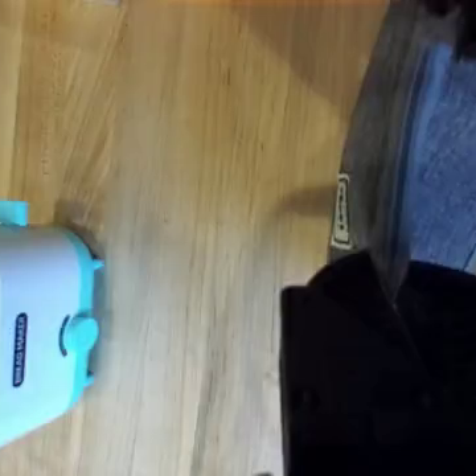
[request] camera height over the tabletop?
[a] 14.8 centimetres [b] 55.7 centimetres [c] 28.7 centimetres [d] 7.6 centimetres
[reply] [c] 28.7 centimetres
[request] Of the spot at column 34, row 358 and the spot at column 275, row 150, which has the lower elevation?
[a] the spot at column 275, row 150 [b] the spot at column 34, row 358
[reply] [a] the spot at column 275, row 150
